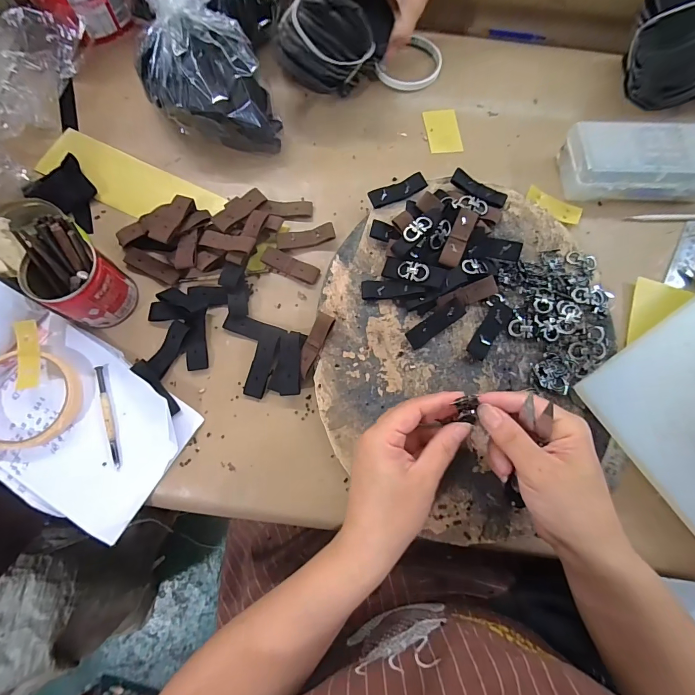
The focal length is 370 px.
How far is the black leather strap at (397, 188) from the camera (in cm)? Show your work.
Edge pixels: (370, 202), (425, 179)
True size across the view ~ 6.4 cm
Size in the image = sqrt((425 - 370)**2 + (202 - 179)**2) = 60 px
Depth = focal length * true size / size in the image = 370 * 6.4 / 60 = 39.5 cm
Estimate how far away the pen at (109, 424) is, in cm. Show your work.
Edge pixels: (99, 366), (119, 468)
True size across the view ~ 9.5 cm
Size in the image = sqrt((119 - 99)**2 + (468 - 366)**2) = 104 px
Depth = focal length * true size / size in the image = 370 * 9.5 / 104 = 33.8 cm
